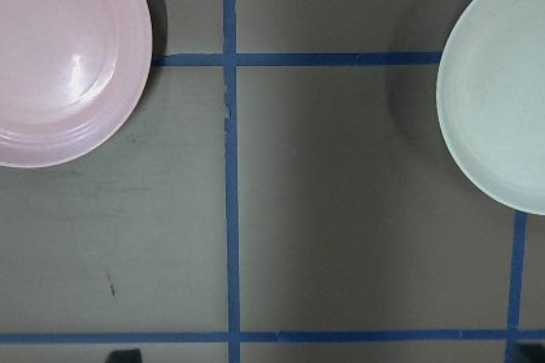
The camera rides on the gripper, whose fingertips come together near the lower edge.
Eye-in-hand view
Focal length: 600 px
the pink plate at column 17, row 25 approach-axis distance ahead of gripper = 0.324 metres
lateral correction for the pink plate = left
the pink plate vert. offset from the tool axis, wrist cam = up: 0.115 metres
